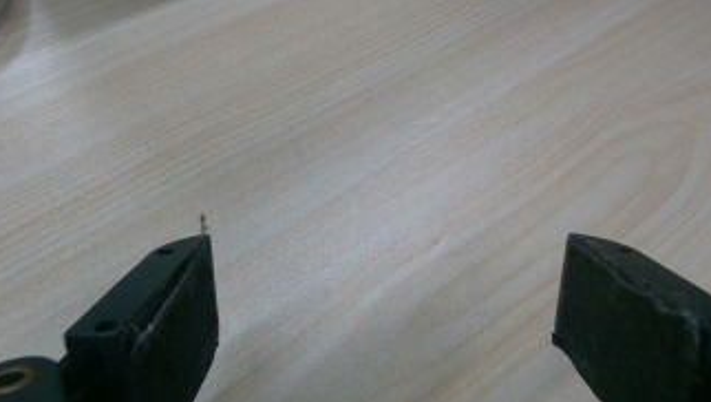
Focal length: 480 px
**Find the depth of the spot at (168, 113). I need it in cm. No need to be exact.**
15 centimeters

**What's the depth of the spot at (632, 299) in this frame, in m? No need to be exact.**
0.07 meters

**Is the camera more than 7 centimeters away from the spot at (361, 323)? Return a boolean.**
true

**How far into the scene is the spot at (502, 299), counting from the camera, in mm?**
132 millimeters

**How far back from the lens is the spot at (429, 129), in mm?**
159 millimeters

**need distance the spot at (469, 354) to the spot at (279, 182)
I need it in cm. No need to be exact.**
7 centimeters

